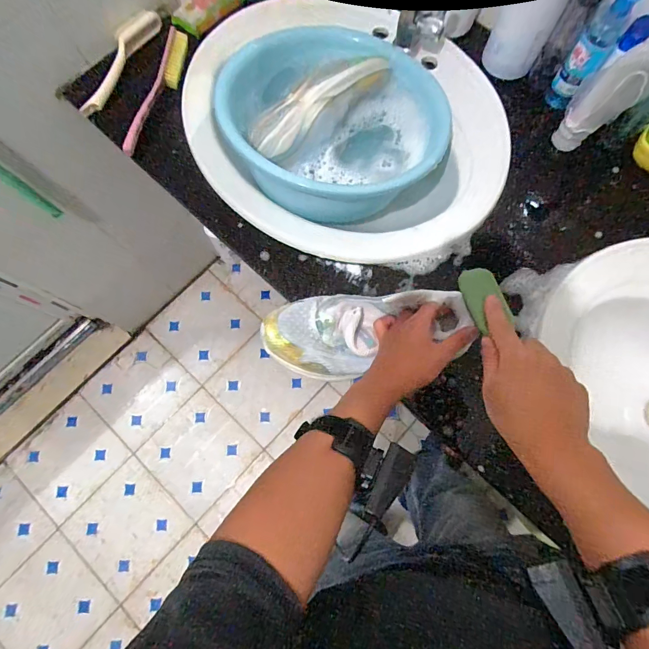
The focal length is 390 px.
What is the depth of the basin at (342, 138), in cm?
57.6
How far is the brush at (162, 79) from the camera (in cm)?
61.1
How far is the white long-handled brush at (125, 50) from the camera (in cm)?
63.7
